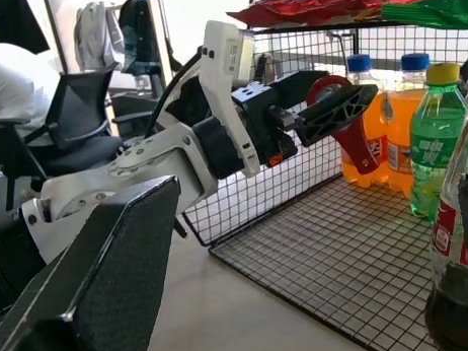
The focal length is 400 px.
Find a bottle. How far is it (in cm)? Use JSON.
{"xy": [437, 123], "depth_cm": 35.3}
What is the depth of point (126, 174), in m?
0.255
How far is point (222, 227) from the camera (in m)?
0.432
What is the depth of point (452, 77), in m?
0.348
